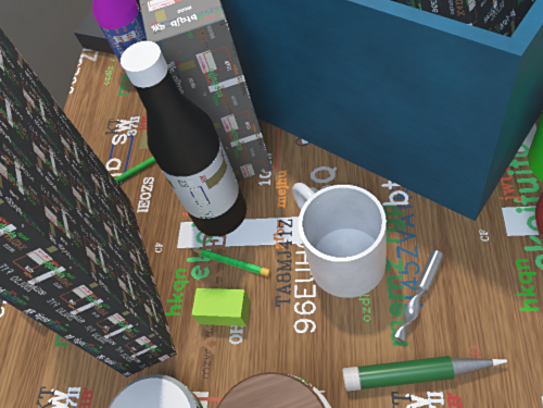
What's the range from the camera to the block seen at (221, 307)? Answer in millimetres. Approximately 508 mm.
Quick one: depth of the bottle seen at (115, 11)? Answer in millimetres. That's 636 mm.
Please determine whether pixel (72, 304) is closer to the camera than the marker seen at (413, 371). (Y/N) Y
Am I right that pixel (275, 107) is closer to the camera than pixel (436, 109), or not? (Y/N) N
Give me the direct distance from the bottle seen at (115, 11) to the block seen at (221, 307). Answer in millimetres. 371 mm
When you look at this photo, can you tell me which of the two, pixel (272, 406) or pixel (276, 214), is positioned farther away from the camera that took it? It would be pixel (276, 214).
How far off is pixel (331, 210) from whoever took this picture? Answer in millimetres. It's roughly 518 mm from the lens.
